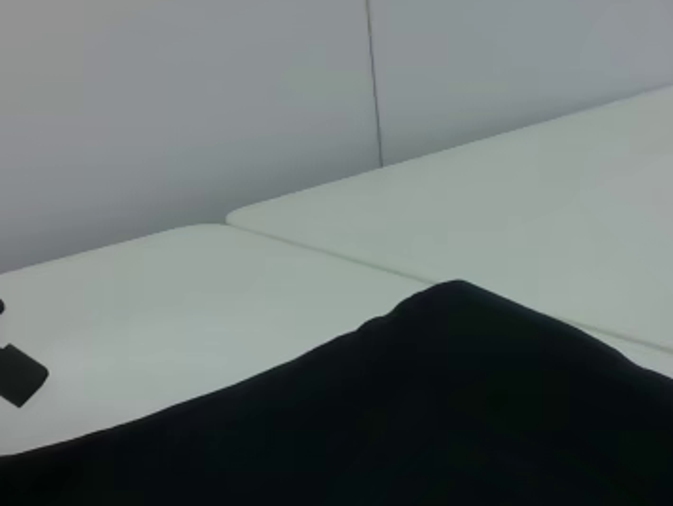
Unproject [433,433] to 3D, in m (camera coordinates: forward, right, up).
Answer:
(0.447, 0.038, -0.071)

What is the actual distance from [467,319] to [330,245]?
0.622 ft

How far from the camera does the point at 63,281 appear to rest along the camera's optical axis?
2.358ft

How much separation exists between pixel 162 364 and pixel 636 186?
0.389 meters

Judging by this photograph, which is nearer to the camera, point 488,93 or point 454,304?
point 454,304

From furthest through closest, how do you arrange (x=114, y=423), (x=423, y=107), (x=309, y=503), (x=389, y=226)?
1. (x=423, y=107)
2. (x=389, y=226)
3. (x=114, y=423)
4. (x=309, y=503)

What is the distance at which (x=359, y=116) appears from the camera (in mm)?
946

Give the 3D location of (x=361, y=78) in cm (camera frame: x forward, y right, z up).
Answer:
(93.8, 2.0, 14.2)

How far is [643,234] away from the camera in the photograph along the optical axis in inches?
27.10

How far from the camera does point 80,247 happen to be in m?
0.840

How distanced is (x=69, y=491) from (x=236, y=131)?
1.636 ft

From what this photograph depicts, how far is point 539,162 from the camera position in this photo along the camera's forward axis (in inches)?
35.39

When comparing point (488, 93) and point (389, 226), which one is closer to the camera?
point (389, 226)

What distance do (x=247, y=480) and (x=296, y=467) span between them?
0.064ft

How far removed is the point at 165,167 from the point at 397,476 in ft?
1.620

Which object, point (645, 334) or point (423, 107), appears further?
point (423, 107)

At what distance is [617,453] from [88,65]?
0.522 m

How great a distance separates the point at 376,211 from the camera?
81.0cm

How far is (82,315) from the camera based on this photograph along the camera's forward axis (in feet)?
2.141

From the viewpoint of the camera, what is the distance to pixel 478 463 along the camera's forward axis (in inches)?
16.61

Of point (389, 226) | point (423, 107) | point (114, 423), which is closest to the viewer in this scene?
point (114, 423)

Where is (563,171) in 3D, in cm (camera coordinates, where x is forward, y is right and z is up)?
(86.3, 17.1, 6.1)

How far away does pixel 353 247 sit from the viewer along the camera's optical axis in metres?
0.726
